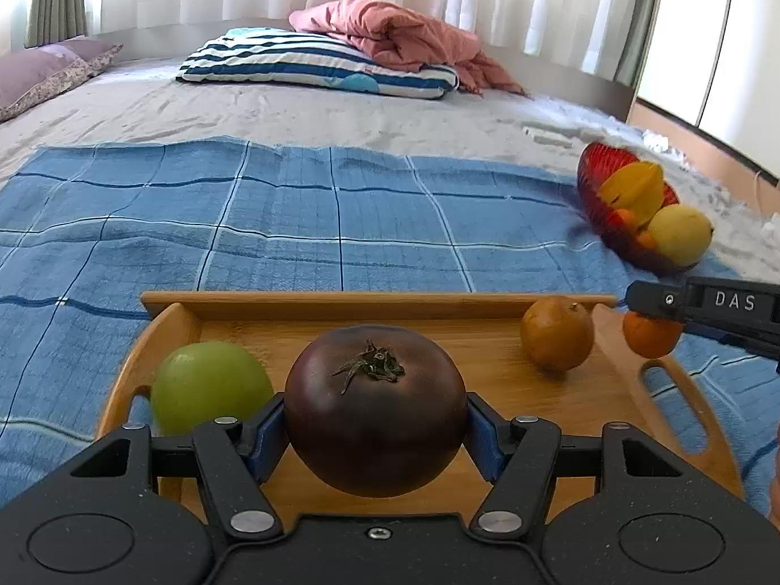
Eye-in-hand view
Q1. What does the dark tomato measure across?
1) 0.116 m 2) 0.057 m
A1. 2)

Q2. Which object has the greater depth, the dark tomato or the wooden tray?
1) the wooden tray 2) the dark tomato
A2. 1)

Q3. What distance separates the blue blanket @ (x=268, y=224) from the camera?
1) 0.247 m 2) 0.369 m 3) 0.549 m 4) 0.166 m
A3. 2)

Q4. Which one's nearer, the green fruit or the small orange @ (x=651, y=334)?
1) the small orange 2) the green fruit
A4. 2)

